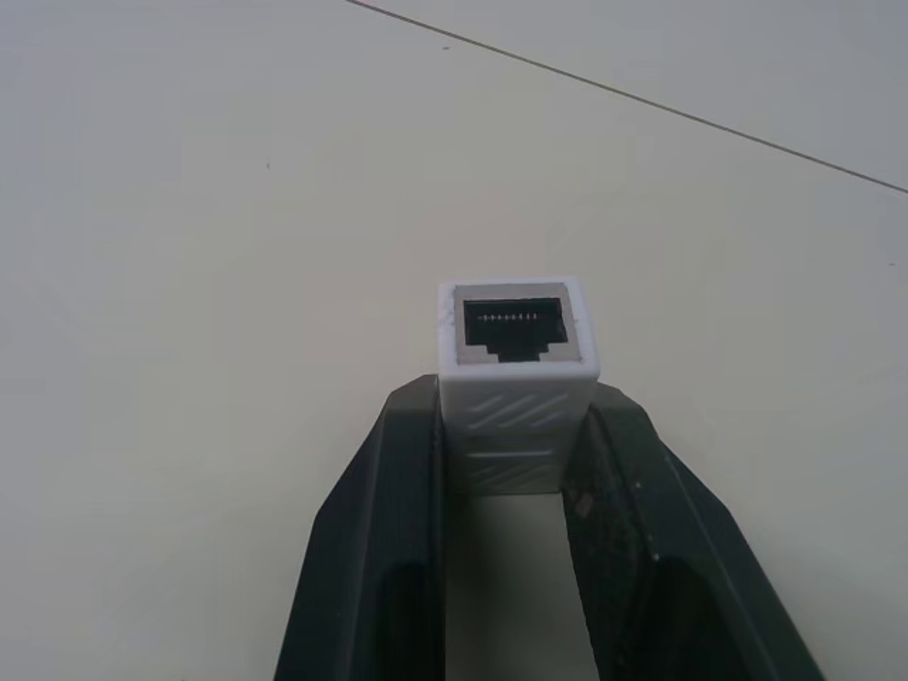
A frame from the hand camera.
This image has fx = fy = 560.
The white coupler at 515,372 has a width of 2.0 centimetres.
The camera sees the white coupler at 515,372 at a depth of 7.2 centimetres.
